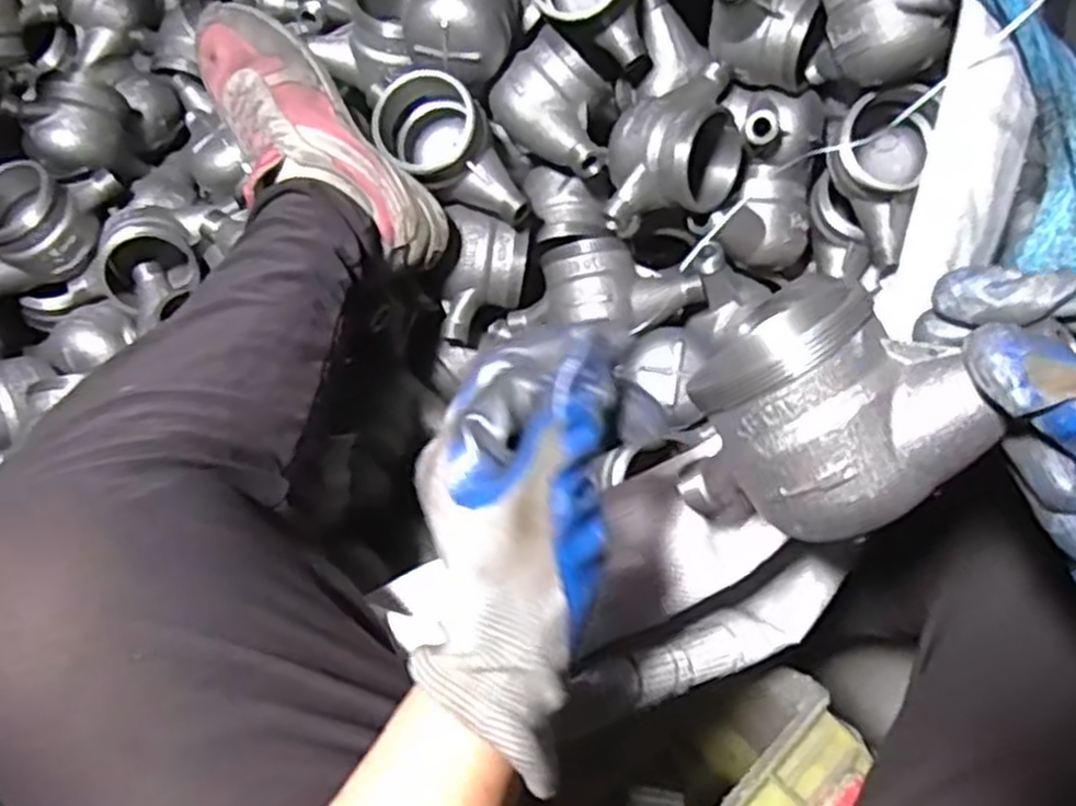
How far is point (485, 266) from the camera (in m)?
0.668
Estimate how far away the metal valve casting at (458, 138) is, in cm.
64.0
